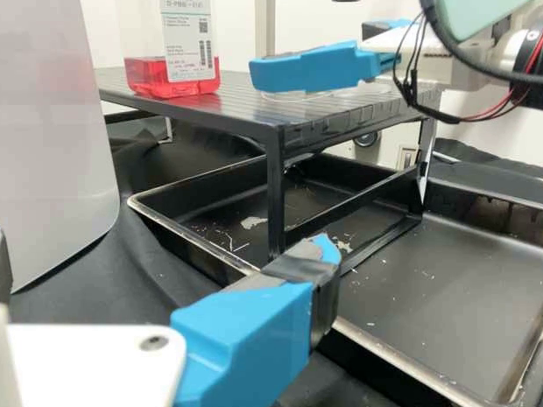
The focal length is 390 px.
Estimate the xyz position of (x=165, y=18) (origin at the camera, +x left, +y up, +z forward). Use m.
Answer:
(0.083, 0.144, 0.308)

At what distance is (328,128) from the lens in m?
0.26

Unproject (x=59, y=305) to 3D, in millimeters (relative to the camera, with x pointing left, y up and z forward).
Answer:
(157, -76, 295)

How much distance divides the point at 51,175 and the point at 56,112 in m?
0.05

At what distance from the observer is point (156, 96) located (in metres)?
0.34

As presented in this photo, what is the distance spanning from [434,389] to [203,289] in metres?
0.18

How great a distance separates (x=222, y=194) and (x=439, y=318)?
0.27 m

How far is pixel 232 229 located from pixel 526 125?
0.49 meters

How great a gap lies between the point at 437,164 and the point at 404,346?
1.256 feet

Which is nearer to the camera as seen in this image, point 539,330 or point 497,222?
point 539,330

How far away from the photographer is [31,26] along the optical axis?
283 millimetres

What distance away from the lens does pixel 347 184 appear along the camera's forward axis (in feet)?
1.65

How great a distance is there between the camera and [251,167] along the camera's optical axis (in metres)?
0.48

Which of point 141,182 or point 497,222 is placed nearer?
point 497,222

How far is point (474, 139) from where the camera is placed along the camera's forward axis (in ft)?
2.17

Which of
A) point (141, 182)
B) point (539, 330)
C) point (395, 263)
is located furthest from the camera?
point (141, 182)

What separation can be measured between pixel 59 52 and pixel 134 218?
145mm

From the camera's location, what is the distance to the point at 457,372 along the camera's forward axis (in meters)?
0.24

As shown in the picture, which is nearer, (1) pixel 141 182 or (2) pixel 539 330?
(2) pixel 539 330

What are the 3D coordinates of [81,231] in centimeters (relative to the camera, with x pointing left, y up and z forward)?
(16.9, -2.5, 35.2)

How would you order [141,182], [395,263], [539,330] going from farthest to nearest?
[141,182] → [395,263] → [539,330]

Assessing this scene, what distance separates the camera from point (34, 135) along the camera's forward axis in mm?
294

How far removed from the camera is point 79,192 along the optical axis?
0.34 m
